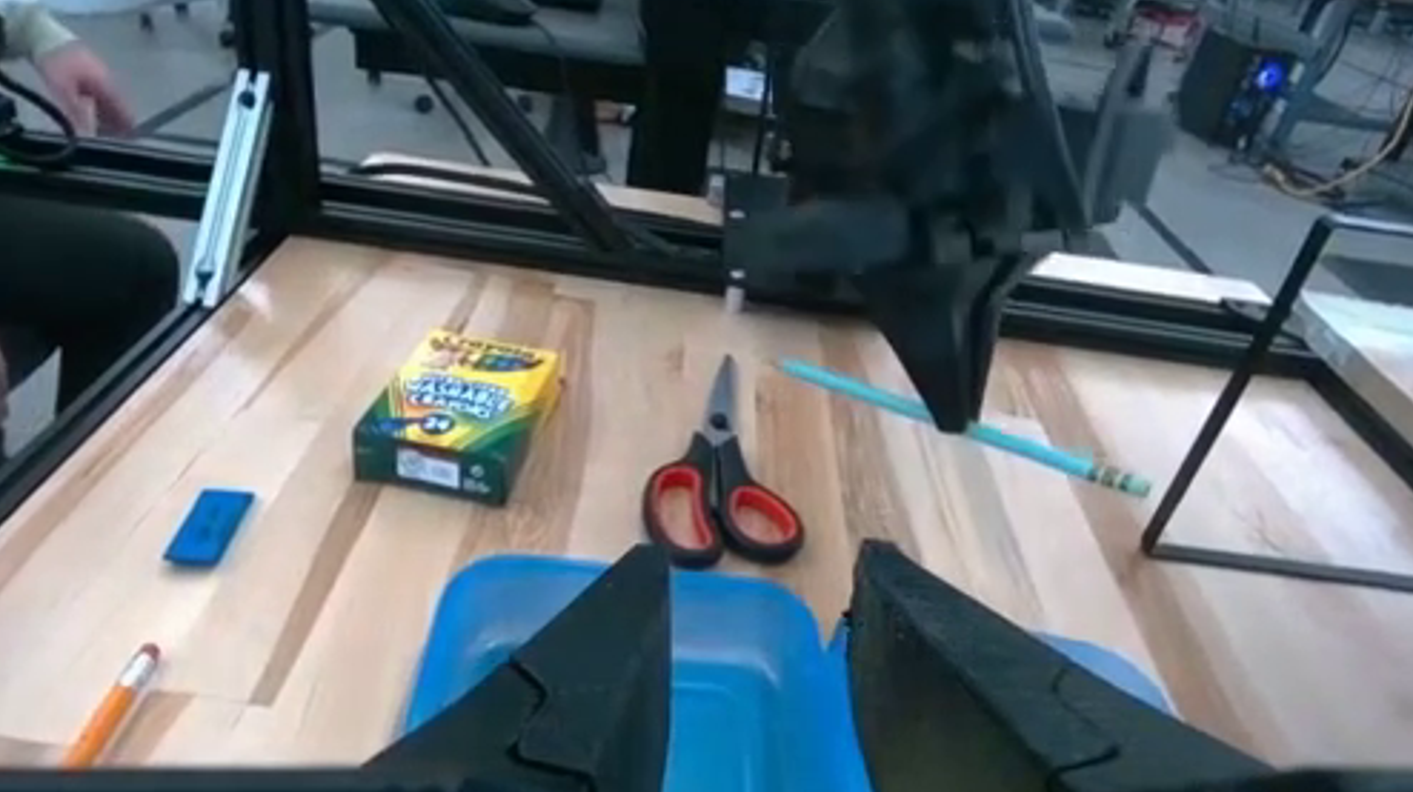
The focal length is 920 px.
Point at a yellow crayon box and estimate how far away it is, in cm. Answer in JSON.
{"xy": [444, 433], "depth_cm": 42.4}
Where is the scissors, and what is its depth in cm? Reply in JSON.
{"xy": [745, 521], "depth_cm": 44.4}
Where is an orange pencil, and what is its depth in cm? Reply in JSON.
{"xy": [107, 719], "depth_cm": 30.9}
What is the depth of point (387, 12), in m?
0.564
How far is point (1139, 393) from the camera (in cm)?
60.7
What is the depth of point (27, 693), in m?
0.318
